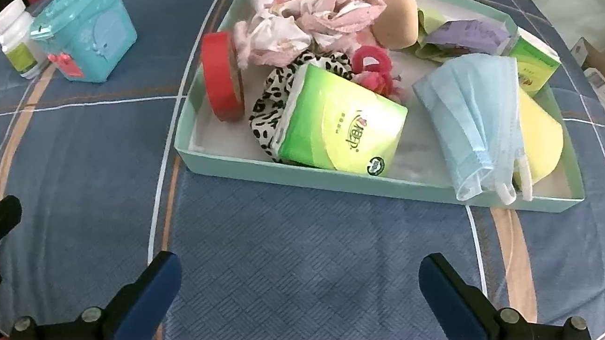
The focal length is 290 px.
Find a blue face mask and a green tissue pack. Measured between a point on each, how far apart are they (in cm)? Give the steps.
Blue face mask: at (470, 96), depth ≈ 14.4 cm
Green tissue pack: at (335, 124), depth ≈ 13.6 cm
Difference in the image plane ≈ 8.7 cm
Depth difference = 14.4 − 13.6 = 0.8 cm
Total distance = √(difference in the image plane² + depth difference²) = √(8.7² + 0.8²) = 8.7 cm
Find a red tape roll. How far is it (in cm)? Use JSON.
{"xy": [223, 84], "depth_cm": 15.0}
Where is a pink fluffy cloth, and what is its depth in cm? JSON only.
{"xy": [306, 3], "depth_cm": 17.9}
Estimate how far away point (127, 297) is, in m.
0.07
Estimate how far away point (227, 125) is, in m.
0.19
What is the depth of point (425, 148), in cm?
18.2
